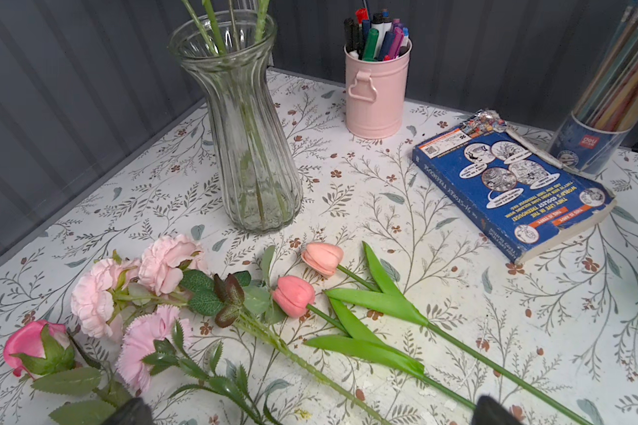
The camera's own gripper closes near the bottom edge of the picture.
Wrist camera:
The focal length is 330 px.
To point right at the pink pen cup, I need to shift 4 inches right and 2 inches up.
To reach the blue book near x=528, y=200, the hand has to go right.
